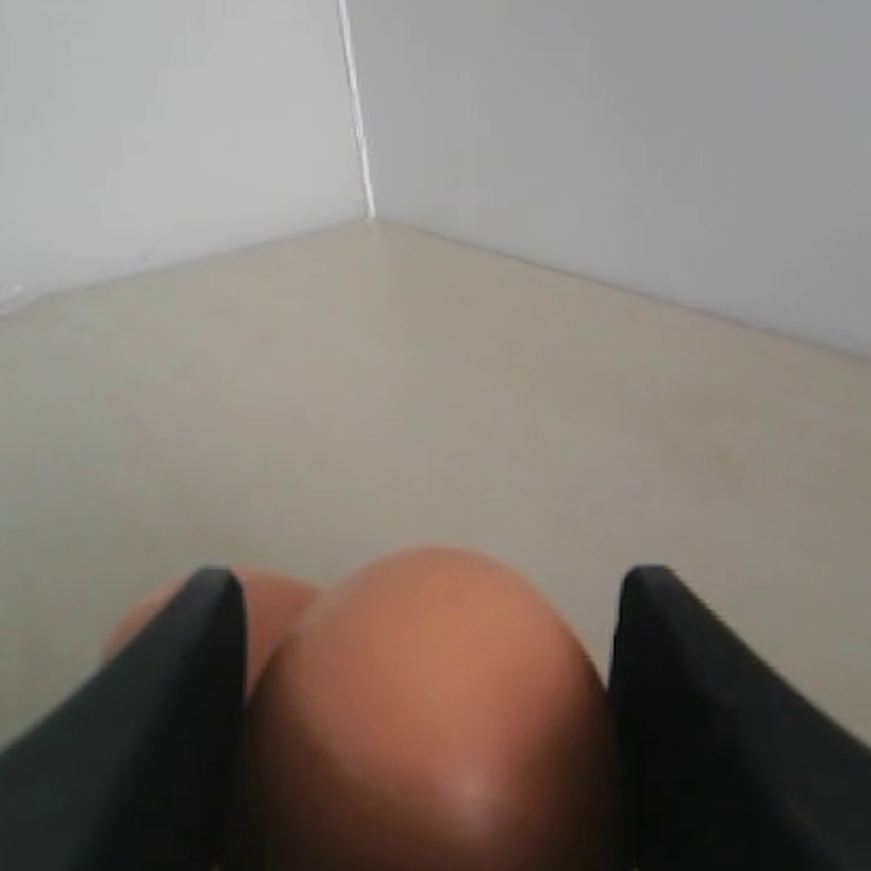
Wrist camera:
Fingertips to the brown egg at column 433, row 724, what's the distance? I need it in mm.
Close to 28 mm.
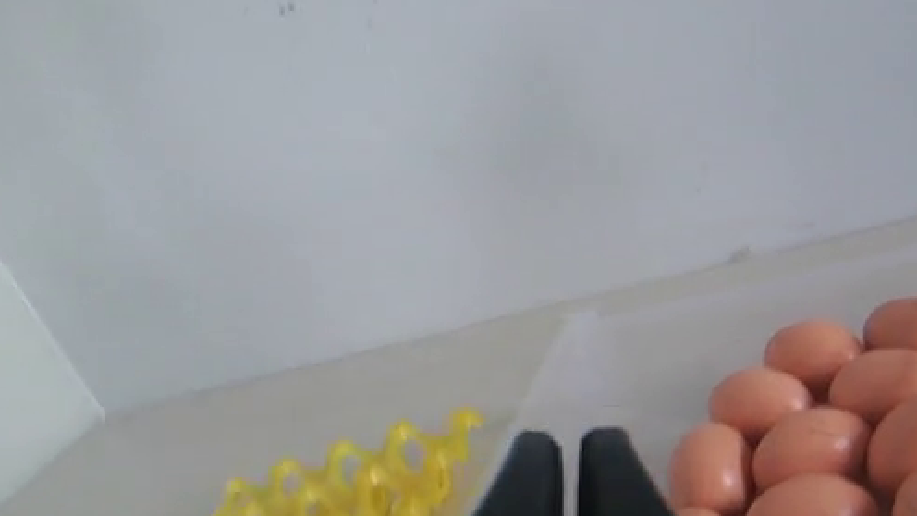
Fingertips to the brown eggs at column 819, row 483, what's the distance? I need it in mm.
Close to 304 mm.
